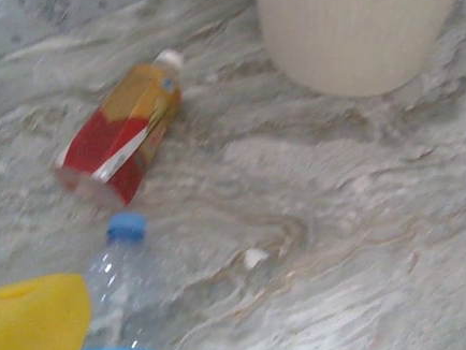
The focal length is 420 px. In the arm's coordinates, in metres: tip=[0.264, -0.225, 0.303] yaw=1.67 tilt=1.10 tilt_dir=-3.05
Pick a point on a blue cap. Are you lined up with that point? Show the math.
Blue cap: pixel (128, 224)
Where the gripper would land, going straight down: below the picture
Gap right in the picture ≈ -0.139 m
Gap up in the picture ≈ 0.128 m
Picture right, in the arm's axes = (cos(yaw), sin(yaw)) = (cos(1.67), sin(1.67)) = (-0.099, 0.995)
Picture up, in the arm's axes = (-sin(yaw), cos(yaw)) = (-0.995, -0.099)
Move = gap right * picture right + gap up * picture up = -0.139 * (-0.099, 0.995) + 0.128 * (-0.995, -0.099) = (-0.114, -0.151) m
Target = tip + move = (0.264, -0.225) + (-0.114, -0.151) = (0.150, -0.376) m
Length of the move = sqrt((-0.114)^2 + (-0.151)^2) = 0.189 m
Lined up (within 0.02 m)? 0.189 >= 0.02, so no
